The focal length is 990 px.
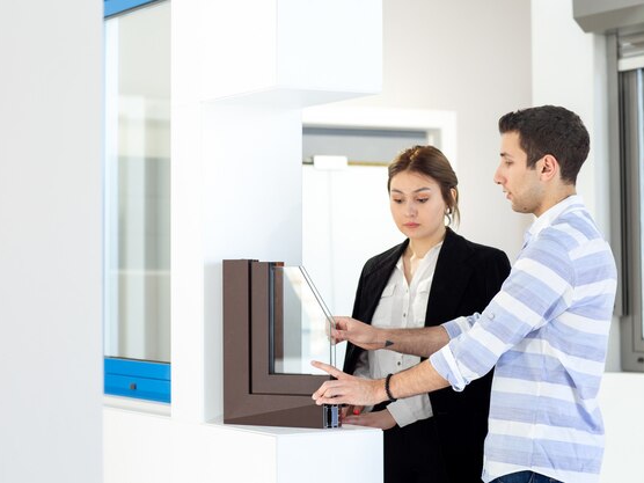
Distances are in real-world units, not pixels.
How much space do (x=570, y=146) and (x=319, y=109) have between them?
2.43 m

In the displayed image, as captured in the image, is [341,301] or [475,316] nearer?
[475,316]

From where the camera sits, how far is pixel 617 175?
3.59 m

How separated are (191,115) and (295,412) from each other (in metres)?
0.70

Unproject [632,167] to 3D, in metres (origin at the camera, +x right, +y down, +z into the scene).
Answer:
(1.12, -0.27, 3.59)

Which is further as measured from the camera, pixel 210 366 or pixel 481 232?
pixel 481 232

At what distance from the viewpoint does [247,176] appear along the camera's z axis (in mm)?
2273

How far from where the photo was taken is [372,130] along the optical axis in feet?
15.3

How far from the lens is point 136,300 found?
3.16m

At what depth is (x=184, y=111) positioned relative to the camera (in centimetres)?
225

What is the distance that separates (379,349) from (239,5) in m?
0.88

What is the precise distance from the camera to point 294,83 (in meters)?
2.02

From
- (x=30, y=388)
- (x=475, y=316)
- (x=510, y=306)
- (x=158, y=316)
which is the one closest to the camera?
(x=30, y=388)

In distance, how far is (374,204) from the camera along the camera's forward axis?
15.0ft

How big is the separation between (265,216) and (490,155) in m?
2.48

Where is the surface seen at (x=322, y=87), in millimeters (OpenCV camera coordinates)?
(1, -320, 2061)

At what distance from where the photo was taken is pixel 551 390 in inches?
77.8

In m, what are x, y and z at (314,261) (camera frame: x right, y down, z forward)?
(-0.03, 0.09, 4.38)

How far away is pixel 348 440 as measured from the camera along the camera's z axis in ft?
6.61

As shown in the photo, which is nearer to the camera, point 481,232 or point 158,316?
point 158,316

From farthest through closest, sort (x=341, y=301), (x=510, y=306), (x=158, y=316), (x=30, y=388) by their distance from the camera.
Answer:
(x=341, y=301) > (x=158, y=316) > (x=510, y=306) > (x=30, y=388)

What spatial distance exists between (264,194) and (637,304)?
6.05ft

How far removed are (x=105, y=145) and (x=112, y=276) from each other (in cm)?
43
